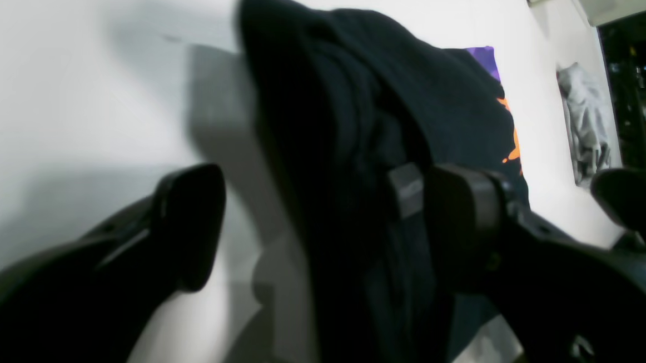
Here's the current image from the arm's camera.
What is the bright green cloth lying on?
The cloth is black, on a white surface.
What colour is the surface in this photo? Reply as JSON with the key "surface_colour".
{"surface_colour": "white"}
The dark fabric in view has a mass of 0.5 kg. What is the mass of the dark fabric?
The dark fabric has a mass of 0.5 kg.
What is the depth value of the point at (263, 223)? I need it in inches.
Around 5.7 in.
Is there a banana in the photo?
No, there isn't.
